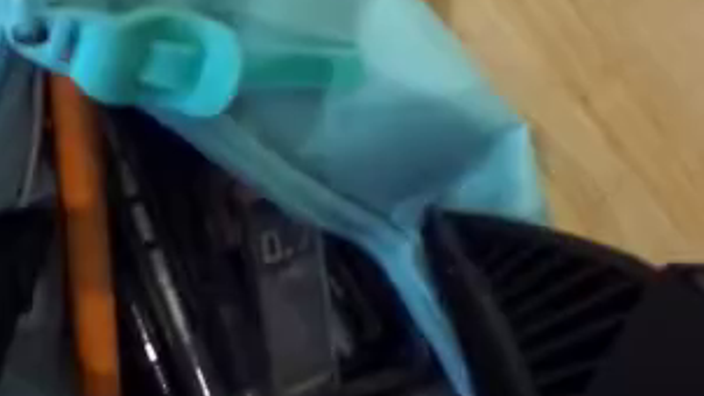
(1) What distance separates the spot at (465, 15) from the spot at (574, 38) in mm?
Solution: about 34 mm
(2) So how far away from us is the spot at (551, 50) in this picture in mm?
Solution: about 246 mm
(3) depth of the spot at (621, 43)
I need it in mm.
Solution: about 251 mm
